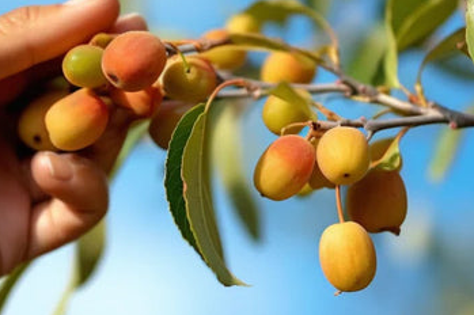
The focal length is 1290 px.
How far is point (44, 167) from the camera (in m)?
0.563
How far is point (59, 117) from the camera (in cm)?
51.6
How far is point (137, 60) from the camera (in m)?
0.483
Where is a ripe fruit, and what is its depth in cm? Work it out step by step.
Location: (347, 257)
Edges: (340, 223), (355, 289)
Apparent size = sqrt((355 - 340)^2 + (289 - 223)^2) = 68 px
Real size: about 2.4 cm
Depth = focal length * real size / apparent size = 1290 * 2.4 / 68 = 45.5 cm
